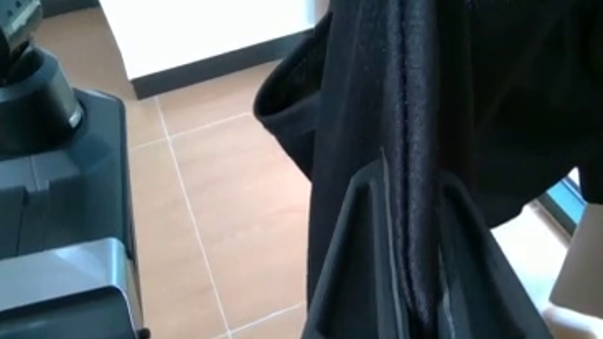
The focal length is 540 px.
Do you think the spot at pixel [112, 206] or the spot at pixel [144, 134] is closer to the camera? The spot at pixel [112, 206].
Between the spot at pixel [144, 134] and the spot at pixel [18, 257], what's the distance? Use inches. Approx. 59.7 inches.
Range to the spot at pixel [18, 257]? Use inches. Approx. 17.8 inches.
